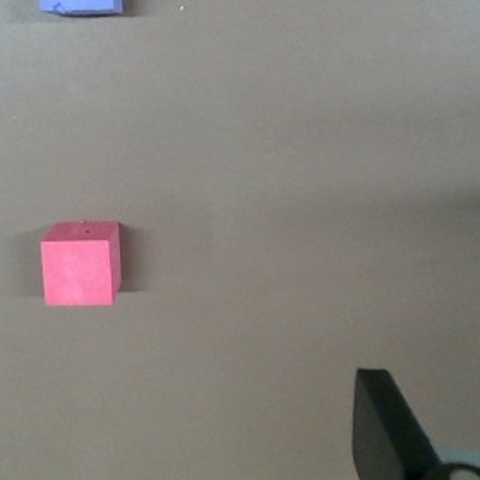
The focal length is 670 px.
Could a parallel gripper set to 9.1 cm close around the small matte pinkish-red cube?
yes
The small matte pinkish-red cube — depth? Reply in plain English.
57.6 cm or so.
